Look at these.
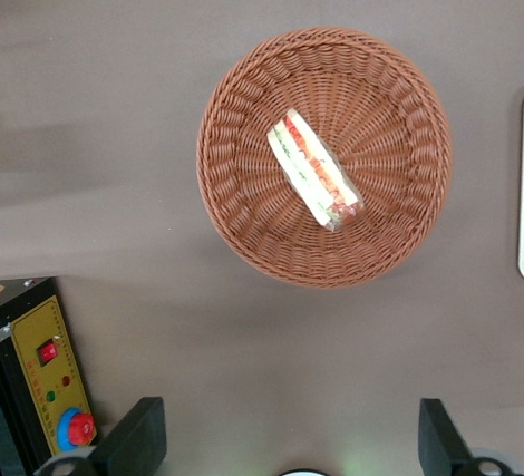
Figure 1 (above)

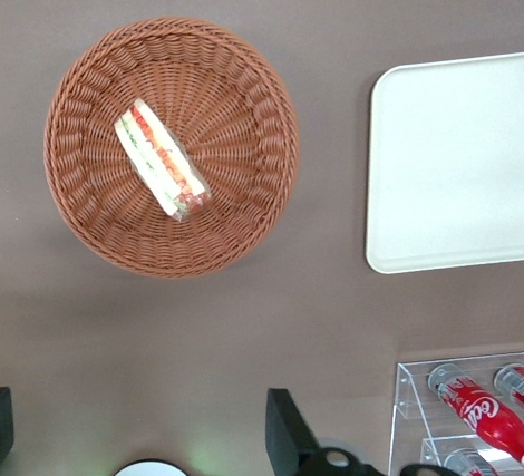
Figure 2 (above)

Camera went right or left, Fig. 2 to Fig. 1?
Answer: left
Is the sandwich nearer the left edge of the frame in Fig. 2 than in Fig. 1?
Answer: yes
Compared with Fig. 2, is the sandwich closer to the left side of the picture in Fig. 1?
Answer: no
